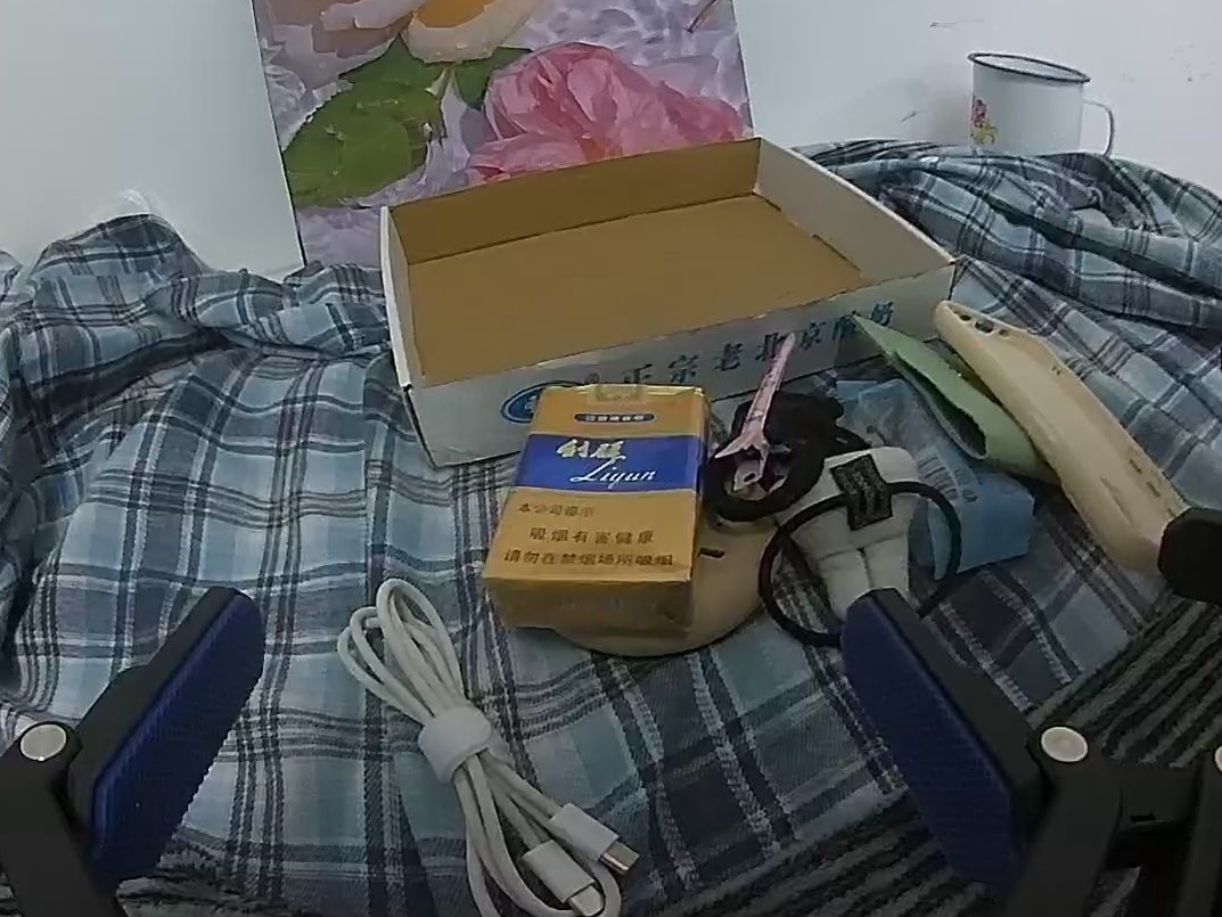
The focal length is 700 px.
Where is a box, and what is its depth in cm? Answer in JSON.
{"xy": [601, 508], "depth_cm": 18.6}
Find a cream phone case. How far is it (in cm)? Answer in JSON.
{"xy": [1069, 441], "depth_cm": 18.3}
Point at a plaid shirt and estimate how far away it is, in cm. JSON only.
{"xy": [165, 426], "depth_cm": 26.6}
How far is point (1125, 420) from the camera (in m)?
0.220
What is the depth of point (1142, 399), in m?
0.220
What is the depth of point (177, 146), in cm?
41.2
